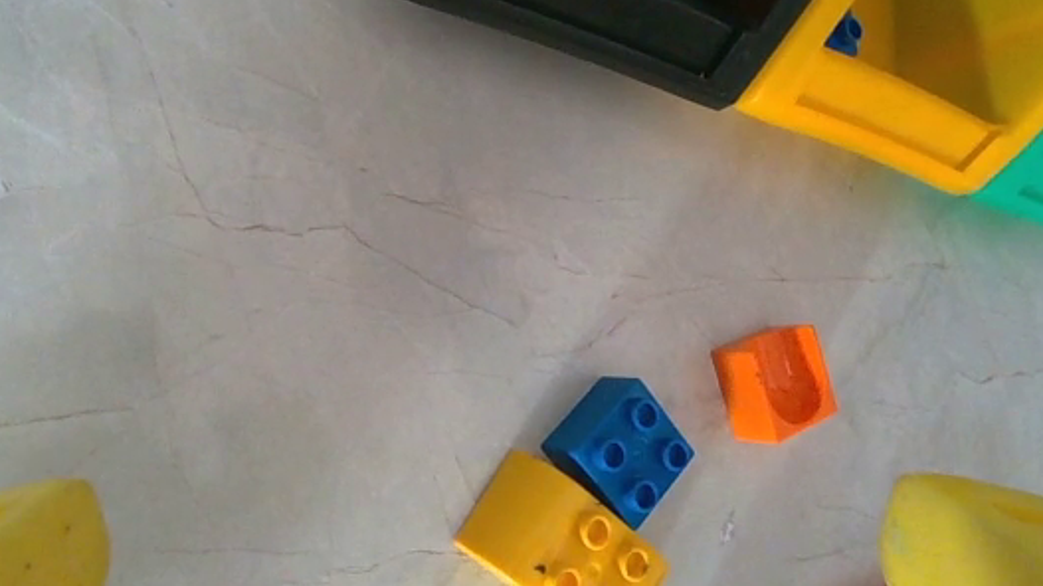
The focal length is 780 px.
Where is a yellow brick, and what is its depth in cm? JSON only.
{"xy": [567, 555], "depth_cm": 21.1}
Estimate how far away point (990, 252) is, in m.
0.348
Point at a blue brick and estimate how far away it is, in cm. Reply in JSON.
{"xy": [620, 444], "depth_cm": 22.0}
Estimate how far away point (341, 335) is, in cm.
21.3
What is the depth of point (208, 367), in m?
0.196
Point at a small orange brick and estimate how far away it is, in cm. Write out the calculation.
Position in the image: (774, 381)
Edges: (760, 331), (789, 438)
Apparent size = √((789 − 760)² + (438 − 331)²) = 111 px
Actual size ≈ 3.6 cm
Distance from the camera = focal length × actual size ÷ apparent size = 780 × 3.6 ÷ 111 = 25.3 cm
